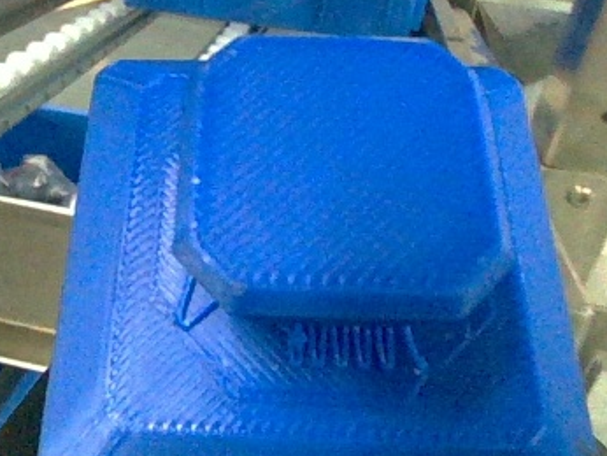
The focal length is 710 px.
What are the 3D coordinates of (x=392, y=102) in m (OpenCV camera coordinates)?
(0.008, -0.012, 0.069)

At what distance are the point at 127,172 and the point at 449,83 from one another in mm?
33

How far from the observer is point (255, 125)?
65 millimetres

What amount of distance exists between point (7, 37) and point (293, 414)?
28.34 inches

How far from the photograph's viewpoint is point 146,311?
0.206ft

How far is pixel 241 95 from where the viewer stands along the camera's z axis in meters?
0.066

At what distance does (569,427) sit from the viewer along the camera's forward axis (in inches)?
2.60

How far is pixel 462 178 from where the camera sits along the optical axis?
0.065m

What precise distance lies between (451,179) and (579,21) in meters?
0.347

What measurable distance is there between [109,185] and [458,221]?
0.032 meters

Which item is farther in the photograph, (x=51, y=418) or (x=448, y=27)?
(x=448, y=27)

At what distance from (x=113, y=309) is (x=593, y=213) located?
0.399 m

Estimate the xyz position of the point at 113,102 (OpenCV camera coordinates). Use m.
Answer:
(-0.019, -0.013, 0.070)

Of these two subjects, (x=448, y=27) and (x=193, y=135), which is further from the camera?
(x=448, y=27)

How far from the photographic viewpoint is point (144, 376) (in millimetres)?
61

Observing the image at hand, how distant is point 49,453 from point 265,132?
0.034 metres

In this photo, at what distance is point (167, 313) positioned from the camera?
6.3 cm

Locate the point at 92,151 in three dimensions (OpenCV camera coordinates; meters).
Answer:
(-0.021, -0.008, 0.069)

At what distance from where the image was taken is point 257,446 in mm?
61

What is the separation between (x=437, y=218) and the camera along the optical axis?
6.2cm

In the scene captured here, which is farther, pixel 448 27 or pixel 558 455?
pixel 448 27
